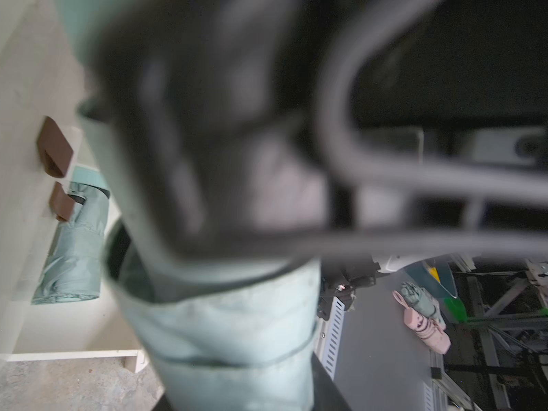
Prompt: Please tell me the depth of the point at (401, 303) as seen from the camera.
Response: 744 mm

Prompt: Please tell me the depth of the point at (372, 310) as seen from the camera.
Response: 641 mm

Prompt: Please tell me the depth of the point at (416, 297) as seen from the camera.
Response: 731 mm

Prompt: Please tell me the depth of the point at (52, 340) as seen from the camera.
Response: 233 mm

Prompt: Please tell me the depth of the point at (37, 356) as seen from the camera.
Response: 180 mm

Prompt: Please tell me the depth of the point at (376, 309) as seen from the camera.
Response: 657 mm

